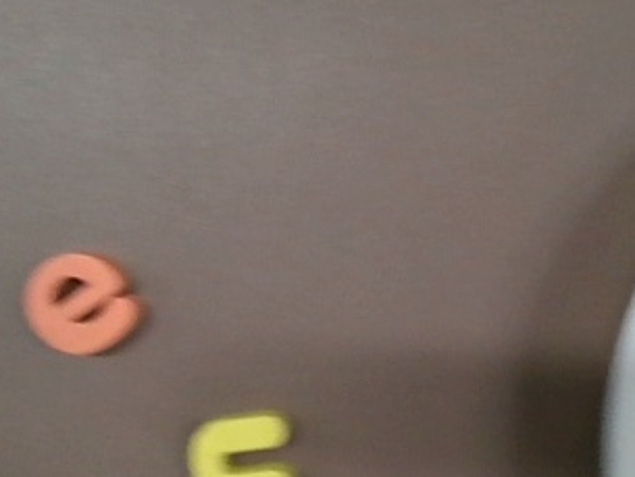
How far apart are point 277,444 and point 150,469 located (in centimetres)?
3.7

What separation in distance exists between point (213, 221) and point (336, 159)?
1.39 inches

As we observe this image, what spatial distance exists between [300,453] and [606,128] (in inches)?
4.49

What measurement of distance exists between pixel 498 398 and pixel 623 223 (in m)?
0.055

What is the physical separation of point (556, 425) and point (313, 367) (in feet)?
0.214

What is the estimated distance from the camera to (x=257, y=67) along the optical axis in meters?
0.208

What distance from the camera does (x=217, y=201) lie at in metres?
0.209

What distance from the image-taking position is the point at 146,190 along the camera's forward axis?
210 mm

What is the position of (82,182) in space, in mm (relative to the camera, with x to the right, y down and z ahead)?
(-60, -14, 211)

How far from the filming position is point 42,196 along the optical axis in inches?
8.33

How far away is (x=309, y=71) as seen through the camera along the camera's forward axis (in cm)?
20.8

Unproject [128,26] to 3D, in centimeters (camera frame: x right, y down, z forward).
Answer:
(-4.7, -5.3, 21.0)

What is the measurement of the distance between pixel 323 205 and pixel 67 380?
8.2 centimetres

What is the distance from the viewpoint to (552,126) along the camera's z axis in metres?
0.204

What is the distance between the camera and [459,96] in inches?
8.09

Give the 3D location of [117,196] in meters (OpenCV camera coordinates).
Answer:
(-0.051, -0.010, 0.211)

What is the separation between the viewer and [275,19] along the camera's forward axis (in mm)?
208

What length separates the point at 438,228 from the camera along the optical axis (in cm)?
20.6
